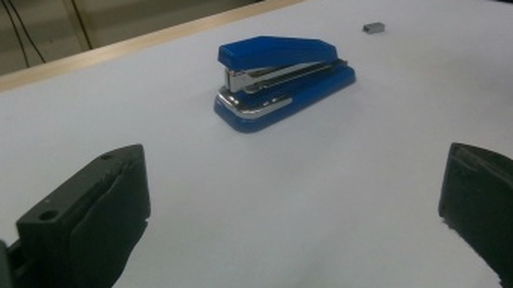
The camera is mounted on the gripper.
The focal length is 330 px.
Jaw opening for the blue stapler?
(A) 0.067 m (B) 0.031 m
=> A
What length does the blue stapler have?
(A) 0.080 m (B) 0.113 m
=> B
